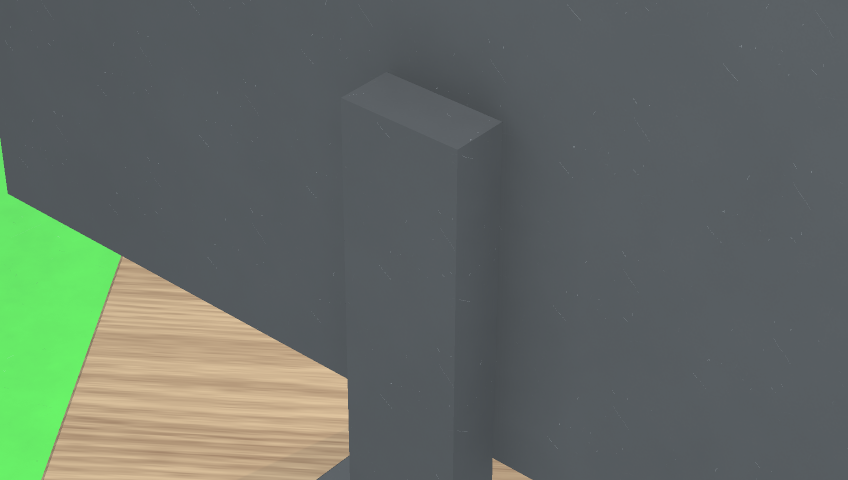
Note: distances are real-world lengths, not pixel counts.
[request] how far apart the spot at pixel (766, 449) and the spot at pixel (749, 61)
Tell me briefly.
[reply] Just about 148 millimetres.
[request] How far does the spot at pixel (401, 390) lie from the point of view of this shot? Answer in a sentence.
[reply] It's about 789 millimetres away.
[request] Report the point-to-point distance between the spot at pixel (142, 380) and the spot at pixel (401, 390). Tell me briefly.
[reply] Straight line: 295 millimetres.
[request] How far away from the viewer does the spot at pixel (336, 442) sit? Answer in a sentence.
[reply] I'd estimate 1010 millimetres.
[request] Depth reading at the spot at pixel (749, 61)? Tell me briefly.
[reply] Looks like 639 millimetres.
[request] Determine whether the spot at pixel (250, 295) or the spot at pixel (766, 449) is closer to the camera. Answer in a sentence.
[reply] The spot at pixel (766, 449) is the nearer one.
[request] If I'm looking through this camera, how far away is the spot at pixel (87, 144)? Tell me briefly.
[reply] Around 909 millimetres.
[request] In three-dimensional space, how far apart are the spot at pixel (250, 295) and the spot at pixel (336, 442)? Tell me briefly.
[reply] Somewhere around 157 millimetres.
